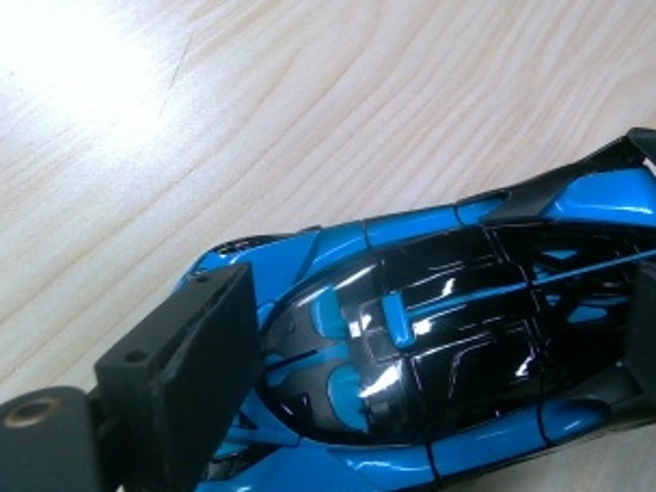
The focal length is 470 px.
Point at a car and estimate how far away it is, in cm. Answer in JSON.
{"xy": [443, 309], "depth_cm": 9.6}
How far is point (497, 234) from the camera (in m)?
0.11
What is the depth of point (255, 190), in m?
0.15
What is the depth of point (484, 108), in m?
0.17
